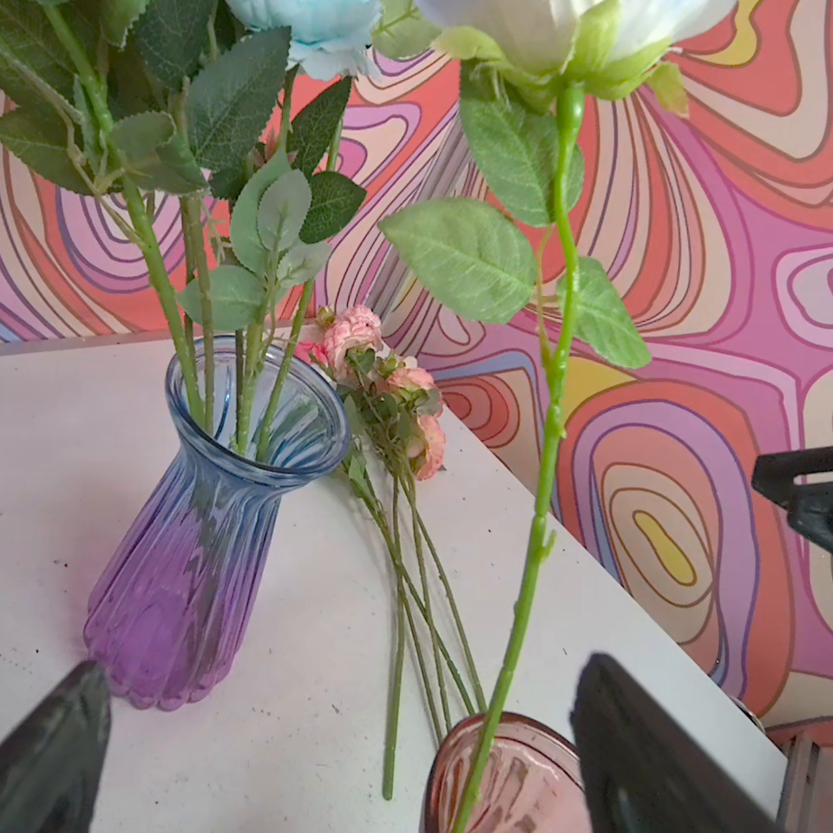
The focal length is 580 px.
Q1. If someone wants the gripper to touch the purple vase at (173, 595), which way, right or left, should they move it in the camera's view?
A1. left

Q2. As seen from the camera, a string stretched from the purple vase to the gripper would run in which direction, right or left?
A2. right

